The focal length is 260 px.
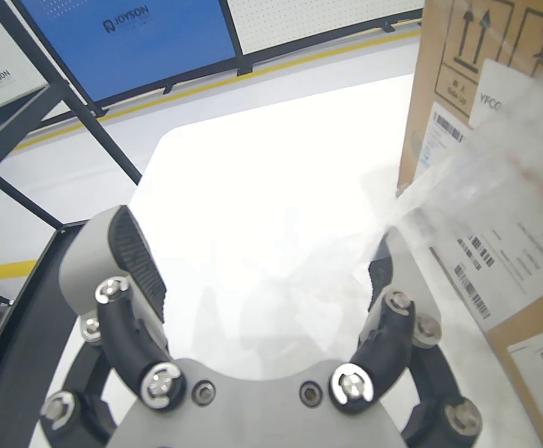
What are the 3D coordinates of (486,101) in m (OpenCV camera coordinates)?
(0.090, -0.051, 0.103)

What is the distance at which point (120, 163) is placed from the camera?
1.700ft

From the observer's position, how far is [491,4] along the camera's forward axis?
8.4 centimetres

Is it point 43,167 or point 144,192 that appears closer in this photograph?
point 144,192

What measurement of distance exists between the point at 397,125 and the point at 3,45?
121.37 inches

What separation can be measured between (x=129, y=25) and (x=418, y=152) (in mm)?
2487

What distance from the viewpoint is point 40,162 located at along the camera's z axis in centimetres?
196.6

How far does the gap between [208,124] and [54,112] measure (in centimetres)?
287.4

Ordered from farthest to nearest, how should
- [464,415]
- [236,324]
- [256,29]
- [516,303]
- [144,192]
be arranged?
[256,29] → [144,192] → [236,324] → [516,303] → [464,415]

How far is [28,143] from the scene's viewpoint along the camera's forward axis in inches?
92.87

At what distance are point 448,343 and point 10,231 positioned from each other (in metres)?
2.19

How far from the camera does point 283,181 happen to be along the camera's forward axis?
0.27 metres

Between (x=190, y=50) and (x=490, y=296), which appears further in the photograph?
(x=190, y=50)

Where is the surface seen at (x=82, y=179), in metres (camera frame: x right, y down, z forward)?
(-1.313, -0.309, 1.636)

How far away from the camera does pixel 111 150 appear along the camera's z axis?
0.49m

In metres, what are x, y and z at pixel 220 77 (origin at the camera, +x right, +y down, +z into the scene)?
(-0.451, -1.313, 2.176)

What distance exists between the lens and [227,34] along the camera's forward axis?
6.257 feet

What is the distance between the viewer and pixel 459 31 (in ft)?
0.34

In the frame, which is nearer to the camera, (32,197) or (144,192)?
(144,192)

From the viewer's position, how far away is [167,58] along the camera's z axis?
1.99 meters

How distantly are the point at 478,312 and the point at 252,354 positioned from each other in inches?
5.64

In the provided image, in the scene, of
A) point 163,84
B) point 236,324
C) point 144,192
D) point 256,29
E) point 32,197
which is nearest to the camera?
point 236,324

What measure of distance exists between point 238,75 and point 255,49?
243 mm
